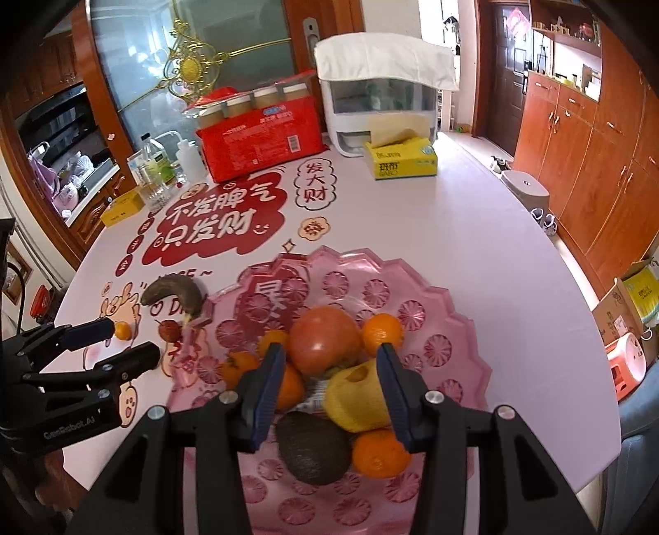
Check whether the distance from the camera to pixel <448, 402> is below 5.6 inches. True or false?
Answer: True.
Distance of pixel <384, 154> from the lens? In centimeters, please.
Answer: Approximately 42.3 centimeters.
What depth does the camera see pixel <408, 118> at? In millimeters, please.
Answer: 401 millimeters or so.
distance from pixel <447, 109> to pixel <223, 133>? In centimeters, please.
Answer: Approximately 305.3 centimeters.
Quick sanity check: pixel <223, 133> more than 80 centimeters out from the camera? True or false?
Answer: False.
